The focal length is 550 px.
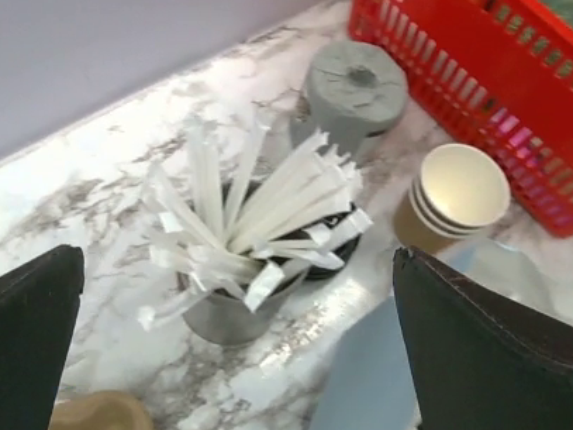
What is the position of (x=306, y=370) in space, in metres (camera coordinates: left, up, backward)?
(-0.019, -0.153, -0.553)

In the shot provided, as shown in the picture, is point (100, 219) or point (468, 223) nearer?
point (468, 223)

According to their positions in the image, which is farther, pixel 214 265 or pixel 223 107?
pixel 223 107

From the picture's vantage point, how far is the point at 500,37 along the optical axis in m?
0.538

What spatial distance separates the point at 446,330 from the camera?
0.113 metres

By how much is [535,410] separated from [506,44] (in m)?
0.529

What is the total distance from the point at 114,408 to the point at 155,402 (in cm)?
6.3

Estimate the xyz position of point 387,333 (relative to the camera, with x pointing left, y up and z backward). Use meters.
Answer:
(-0.075, -0.088, -0.418)

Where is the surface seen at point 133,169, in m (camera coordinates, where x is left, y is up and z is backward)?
(0.171, 0.050, -0.605)

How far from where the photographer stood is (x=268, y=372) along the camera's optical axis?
0.545 m

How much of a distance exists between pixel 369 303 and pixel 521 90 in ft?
0.876

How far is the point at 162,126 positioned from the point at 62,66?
134 millimetres

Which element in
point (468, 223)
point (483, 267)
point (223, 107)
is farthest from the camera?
point (223, 107)

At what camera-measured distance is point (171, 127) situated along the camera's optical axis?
2.084 feet

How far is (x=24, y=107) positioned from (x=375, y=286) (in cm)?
41.1

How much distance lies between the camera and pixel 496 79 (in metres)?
0.578

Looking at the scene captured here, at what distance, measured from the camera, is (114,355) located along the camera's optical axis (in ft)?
1.718

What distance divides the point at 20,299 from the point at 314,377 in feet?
1.545

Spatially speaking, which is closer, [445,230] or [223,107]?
[445,230]

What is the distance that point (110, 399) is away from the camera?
1.486 feet

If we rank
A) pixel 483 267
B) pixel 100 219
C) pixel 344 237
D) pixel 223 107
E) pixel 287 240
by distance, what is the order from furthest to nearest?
pixel 223 107, pixel 100 219, pixel 287 240, pixel 344 237, pixel 483 267

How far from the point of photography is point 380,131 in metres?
0.577

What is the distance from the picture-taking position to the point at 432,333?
12.2 cm
